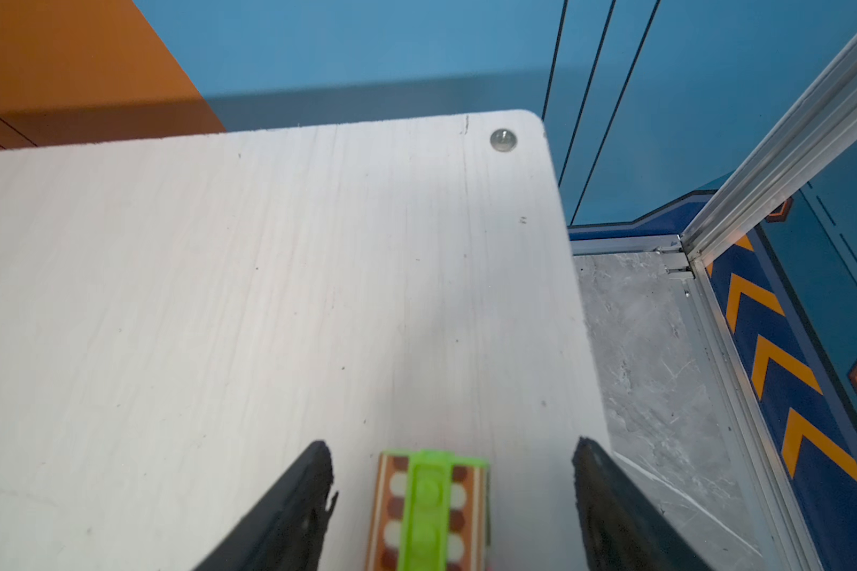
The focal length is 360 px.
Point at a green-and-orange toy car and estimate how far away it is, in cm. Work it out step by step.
Location: (427, 515)
Edge pixels: (372, 517), (488, 517)
Size in pixels = 488 - 372 = 116 px
Real size ~ 2.4 cm
Distance from the camera = focal length * real size / size in pixels = 360 * 2.4 / 116 = 7.4 cm
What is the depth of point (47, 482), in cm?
11.2
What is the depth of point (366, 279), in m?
0.138
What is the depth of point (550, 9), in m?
0.279
